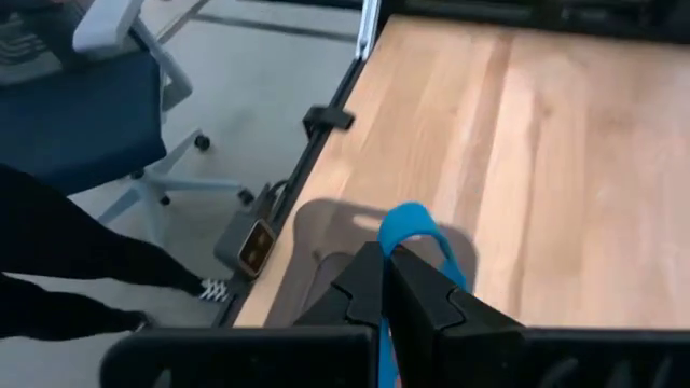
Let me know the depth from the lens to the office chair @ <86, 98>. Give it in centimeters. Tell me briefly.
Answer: Looks like 94.0 cm.
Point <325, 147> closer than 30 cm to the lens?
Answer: No.
